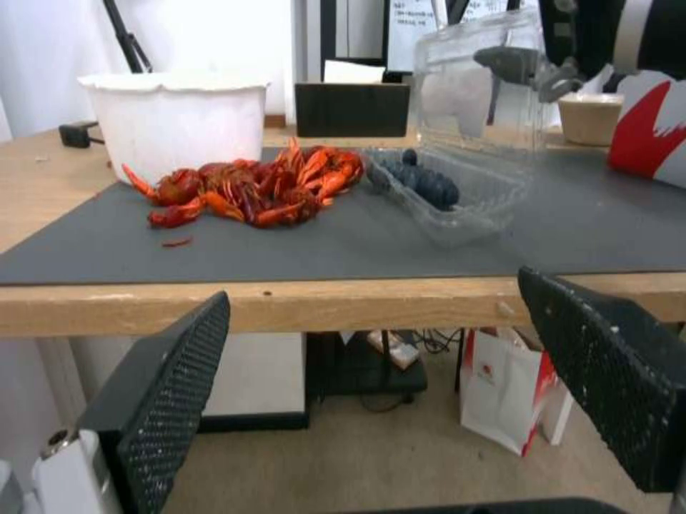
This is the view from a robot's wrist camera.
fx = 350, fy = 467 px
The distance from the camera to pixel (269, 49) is 77.9 cm.
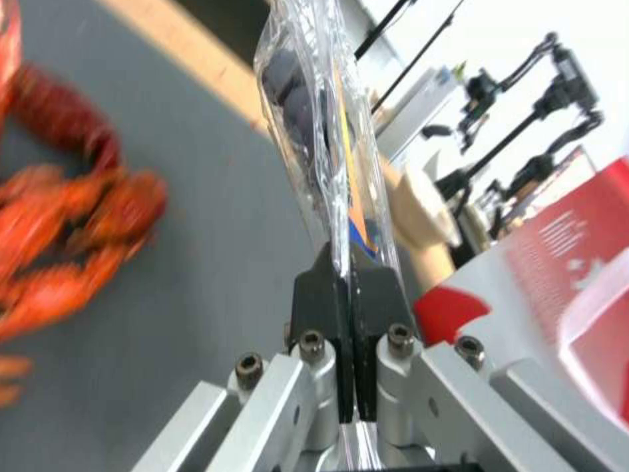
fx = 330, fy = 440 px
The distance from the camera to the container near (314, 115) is 13.4 cm.
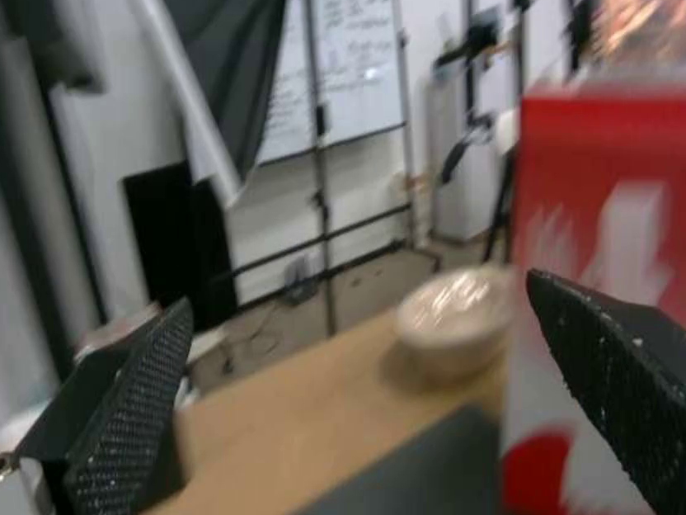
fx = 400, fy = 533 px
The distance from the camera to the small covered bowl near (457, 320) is 57.0 cm.
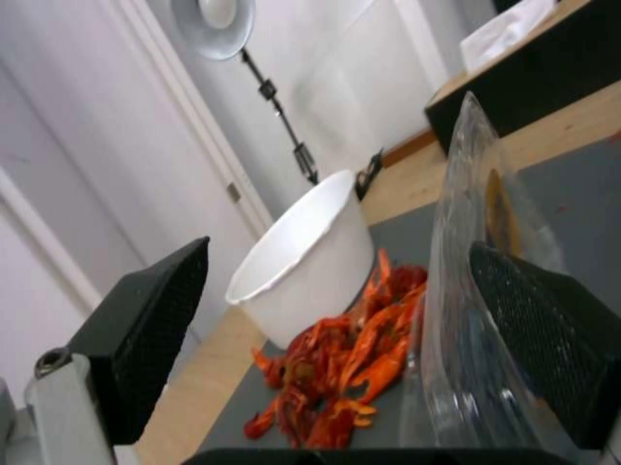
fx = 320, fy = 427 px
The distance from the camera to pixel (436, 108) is 47.4 cm.
